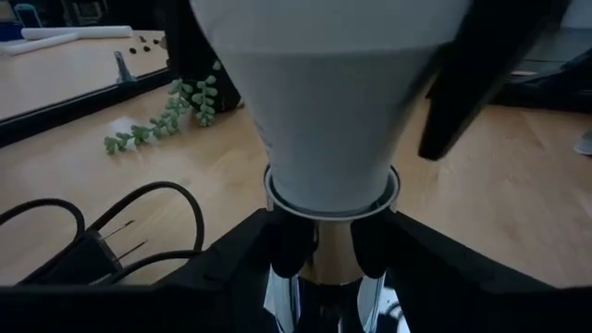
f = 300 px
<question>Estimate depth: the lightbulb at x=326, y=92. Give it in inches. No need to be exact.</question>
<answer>2 inches.</answer>
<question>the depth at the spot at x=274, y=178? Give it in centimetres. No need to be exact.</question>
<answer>9 centimetres.</answer>
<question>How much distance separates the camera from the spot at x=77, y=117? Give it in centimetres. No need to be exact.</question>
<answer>36 centimetres.</answer>
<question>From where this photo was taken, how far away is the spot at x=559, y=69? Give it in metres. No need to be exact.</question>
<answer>0.32 metres.</answer>
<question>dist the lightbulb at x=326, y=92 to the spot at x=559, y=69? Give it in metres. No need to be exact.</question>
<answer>0.39 metres.</answer>
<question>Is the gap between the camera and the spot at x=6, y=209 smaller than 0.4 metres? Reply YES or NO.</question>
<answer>YES.</answer>
